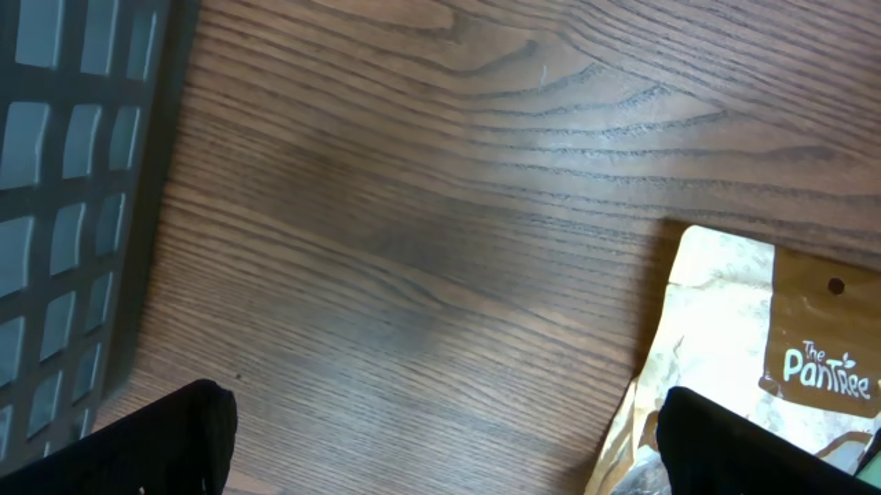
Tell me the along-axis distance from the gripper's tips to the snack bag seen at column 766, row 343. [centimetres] 10.3 centimetres
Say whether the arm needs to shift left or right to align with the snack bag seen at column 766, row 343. Right
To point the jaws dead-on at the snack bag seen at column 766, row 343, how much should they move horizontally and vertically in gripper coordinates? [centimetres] Right by 15.8 centimetres, down by 6.4 centimetres
